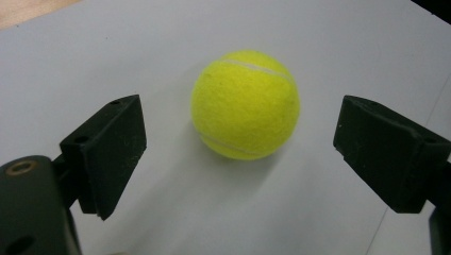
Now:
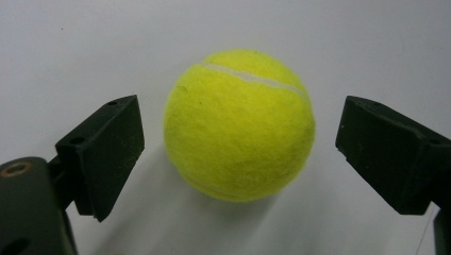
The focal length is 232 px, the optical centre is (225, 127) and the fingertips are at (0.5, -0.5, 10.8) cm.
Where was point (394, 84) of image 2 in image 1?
[373, 83]
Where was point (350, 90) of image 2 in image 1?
[336, 88]
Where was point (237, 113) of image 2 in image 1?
[245, 89]
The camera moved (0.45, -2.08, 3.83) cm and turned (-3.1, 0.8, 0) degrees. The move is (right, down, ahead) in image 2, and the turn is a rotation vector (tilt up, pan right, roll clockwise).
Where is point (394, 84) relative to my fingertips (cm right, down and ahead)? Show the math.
Match in image 1: (373, 83)
Lens distortion: small
Corrected for the turn = (373, 83) rotated by (3.1, -0.8, 0) degrees = (370, 70)
Shift in x = 370 - 394 = -24 px
Pixels from centre = 370 - 225 = 145 px
Depth = (focal length * move right - pixels from centre * move ahead) / shift = (232 * 0.45 - 145 * 3.83) / (-24) = (104.4 - 555.35) / (-24) = -450.95 / (-24) = 18.8 cm
Right of the camera ≈ 13.8 cm
Down from the camera ≈ -3.6 cm
Offset = (right, down, depth) - fingertips = (13.8, -3.6, 18.8) - (0.5, -0.5, 10.8) = (13.3, -3.1, 8.0) cm
Between the fingers? no
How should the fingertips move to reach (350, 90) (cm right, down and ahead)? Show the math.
Match in image 1: (336, 88)
Lens distortion: small
Corrected for the turn = (336, 88) rotated by (3.1, -0.8, 0) degrees = (333, 75)
Shift in x = 333 - 350 = -17 px
Pixels from centre = 333 - 225 = 108 px
Depth = (focal length * move right - pixels from centre * move ahead) / shift = (232 * 0.45 - 108 * 3.83) / (-17) = (104.4 - 413.64) / (-17) = -309.24 / (-17) = 18.2 cm
Right of the camera = (x - centre x) * depth / focal length = (350 - 225) * 18.2 / 232 = 9.8 cm
Down from the camera = (y - centre y) * depth / focal length = (90 - 127) * 18.2 / 232 = -2.9 cm
Offset = (right, down, depth) - fingertips = (9.8, -2.9, 18.2) - (0.5, -0.5, 10.8) = (9.3, -2.4, 7.4) cm
Between the fingers? no
